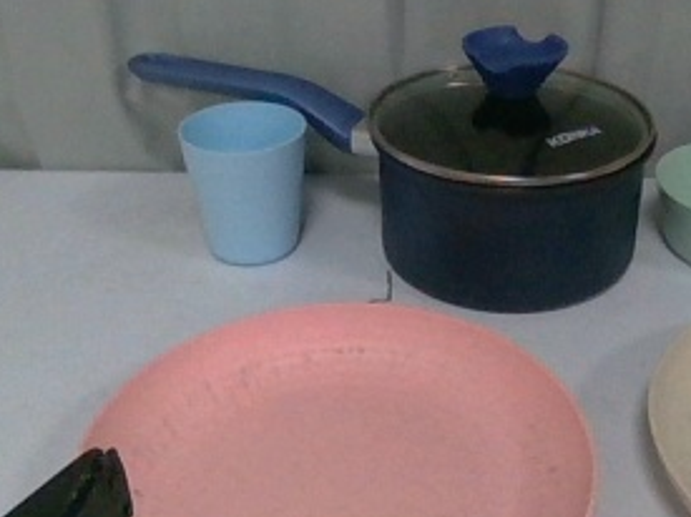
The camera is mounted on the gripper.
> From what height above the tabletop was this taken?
The camera is at 32.9 centimetres.
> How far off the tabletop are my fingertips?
I'd estimate 25.9 centimetres.
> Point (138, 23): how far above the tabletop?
Its height is 12.2 centimetres.
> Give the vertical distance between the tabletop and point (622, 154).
It's 8.9 centimetres up.
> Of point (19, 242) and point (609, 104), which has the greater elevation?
Point (609, 104) is higher.
